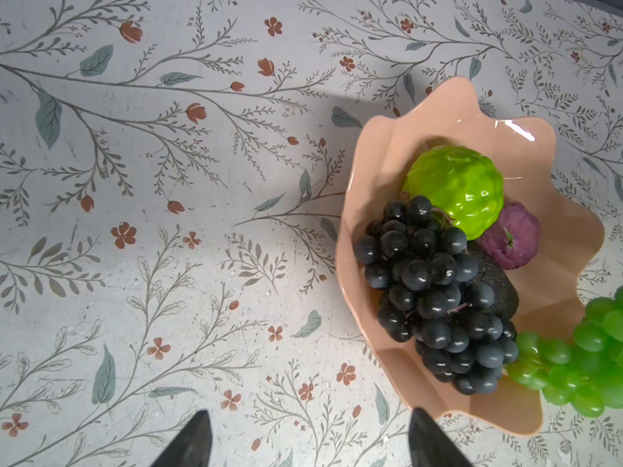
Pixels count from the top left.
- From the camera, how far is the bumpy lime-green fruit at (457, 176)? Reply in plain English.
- That's 219 mm.
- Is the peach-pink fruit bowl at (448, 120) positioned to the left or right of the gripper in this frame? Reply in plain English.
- Should be right.
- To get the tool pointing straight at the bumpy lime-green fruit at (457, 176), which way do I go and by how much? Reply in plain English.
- 109 mm to the right and 35 mm up.
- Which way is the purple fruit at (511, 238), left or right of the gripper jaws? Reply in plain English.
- Looks like right.
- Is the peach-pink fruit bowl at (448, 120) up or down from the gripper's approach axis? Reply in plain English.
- Move up.
